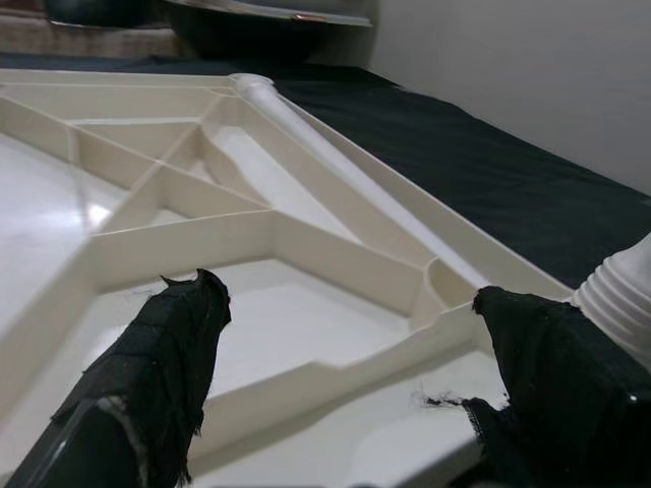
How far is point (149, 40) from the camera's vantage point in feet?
3.159

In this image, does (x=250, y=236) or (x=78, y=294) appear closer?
(x=78, y=294)

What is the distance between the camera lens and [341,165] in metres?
0.329

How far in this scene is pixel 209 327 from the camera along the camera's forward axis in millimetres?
92

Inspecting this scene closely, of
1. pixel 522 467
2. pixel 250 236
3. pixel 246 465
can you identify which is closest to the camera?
pixel 522 467

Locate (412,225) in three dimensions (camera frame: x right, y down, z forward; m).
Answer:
(0.055, -0.014, 0.272)

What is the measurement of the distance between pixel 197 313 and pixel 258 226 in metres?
0.174

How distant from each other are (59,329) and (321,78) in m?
0.687

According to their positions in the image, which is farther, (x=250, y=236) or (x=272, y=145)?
(x=272, y=145)

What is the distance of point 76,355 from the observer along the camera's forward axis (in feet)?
0.597

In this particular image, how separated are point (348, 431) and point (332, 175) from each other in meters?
0.202

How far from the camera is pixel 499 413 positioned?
0.087m

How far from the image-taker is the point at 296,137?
0.368 m

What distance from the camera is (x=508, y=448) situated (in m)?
0.079

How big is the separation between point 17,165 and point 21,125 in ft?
0.168

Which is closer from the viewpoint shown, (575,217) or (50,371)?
(50,371)

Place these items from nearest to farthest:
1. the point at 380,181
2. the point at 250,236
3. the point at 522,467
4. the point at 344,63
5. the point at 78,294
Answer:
the point at 522,467 < the point at 78,294 < the point at 250,236 < the point at 380,181 < the point at 344,63

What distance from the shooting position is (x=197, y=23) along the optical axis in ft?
2.568

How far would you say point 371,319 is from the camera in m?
0.229

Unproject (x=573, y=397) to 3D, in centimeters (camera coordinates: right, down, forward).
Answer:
(4.2, 2.6, 7.1)

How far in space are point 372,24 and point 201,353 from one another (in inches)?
35.35

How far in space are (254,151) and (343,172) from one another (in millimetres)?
112

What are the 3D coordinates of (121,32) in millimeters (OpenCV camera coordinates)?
(-469, -487, 938)
